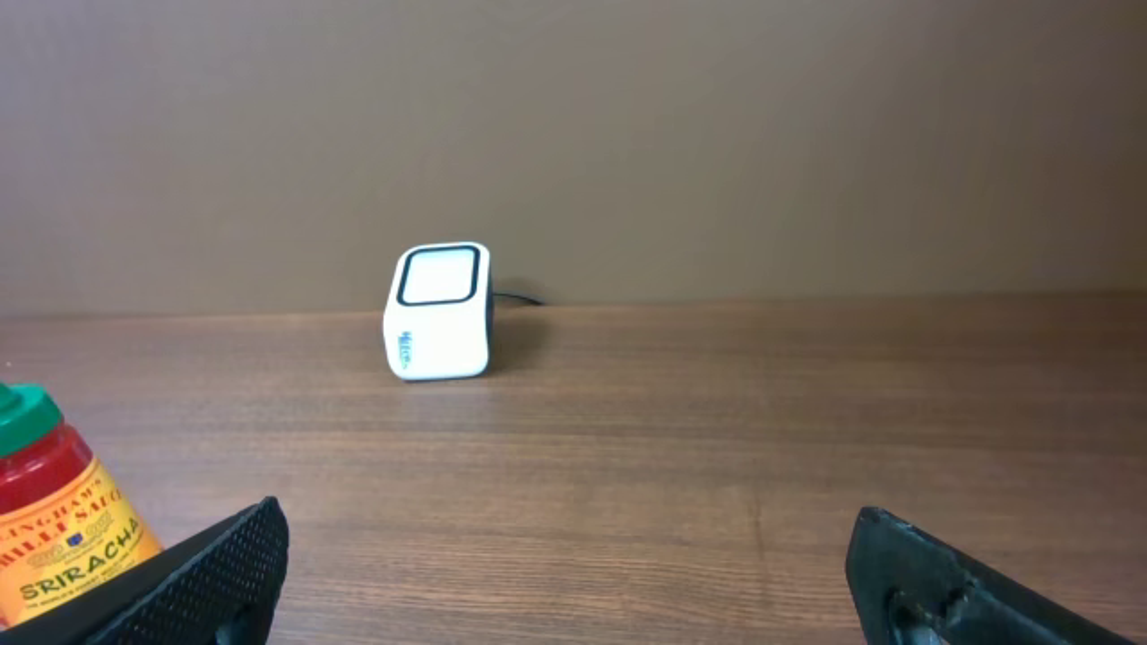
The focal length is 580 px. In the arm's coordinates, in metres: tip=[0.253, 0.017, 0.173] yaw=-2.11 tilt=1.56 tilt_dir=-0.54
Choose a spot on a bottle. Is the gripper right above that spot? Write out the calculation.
Bottle: pixel (54, 522)
Going straight down, the gripper lands: below the image
Error right in the image ≈ -0.202 m
Error up in the image ≈ 0.094 m
Image right, in the arm's axes = (cos(yaw), sin(yaw)) = (cos(-2.11), sin(-2.11)) = (-0.513, -0.858)
Image up, in the arm's axes = (-sin(yaw), cos(yaw)) = (0.858, -0.513)
Move = error right × image right + error up × image up = -0.202 × (-0.513, -0.858) + 0.094 × (0.858, -0.513) = (0.184, 0.125) m
New position = tip + move = (0.253, 0.017) + (0.184, 0.125) = (0.437, 0.142) m
Distance to move = √(0.184² + 0.125²) = 0.222 m
Lined up (within 0.02 m)? 0.222 ≥ 0.02, so no
